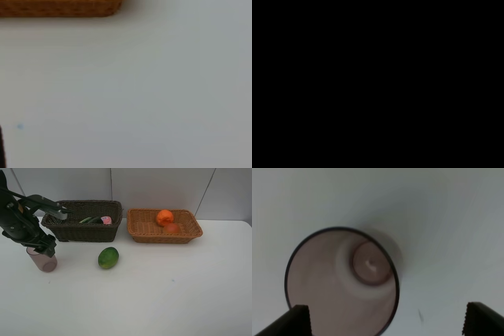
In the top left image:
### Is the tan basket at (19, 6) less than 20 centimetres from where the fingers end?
no

